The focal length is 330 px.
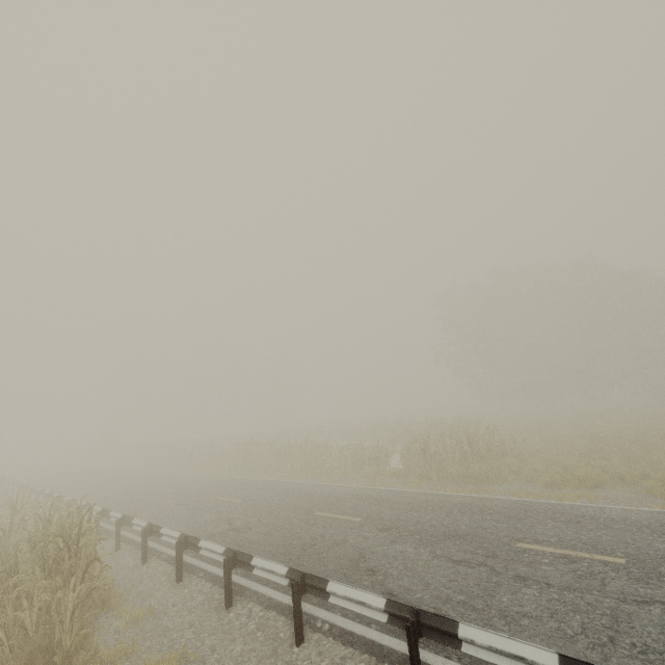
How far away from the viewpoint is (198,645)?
5.45 meters

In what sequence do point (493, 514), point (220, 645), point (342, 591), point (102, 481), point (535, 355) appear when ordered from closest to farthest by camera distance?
point (342, 591), point (220, 645), point (493, 514), point (102, 481), point (535, 355)

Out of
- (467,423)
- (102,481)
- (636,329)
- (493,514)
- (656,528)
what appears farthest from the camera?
(636,329)

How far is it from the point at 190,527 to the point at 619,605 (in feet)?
35.9

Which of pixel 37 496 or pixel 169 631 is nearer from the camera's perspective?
pixel 169 631

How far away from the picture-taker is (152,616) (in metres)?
6.43

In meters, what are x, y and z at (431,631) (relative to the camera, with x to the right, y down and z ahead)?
(1.25, 3.75, 4.18)

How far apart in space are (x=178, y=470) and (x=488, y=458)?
74.8 ft

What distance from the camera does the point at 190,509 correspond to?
42.2 feet

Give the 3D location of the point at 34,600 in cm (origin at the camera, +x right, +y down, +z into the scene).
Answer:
(-490, 441, 548)

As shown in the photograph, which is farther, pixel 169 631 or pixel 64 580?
pixel 169 631

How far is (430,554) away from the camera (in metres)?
7.05

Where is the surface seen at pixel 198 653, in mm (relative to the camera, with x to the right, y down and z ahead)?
(-2119, 5088, 5277)

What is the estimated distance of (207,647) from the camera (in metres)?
5.38

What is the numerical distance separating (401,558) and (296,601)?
2.72m

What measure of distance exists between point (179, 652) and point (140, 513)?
31.8ft

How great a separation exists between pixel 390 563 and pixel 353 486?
7.22 meters

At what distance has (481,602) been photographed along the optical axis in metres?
5.34

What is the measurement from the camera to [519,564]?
6.24 metres

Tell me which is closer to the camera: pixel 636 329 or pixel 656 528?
pixel 656 528
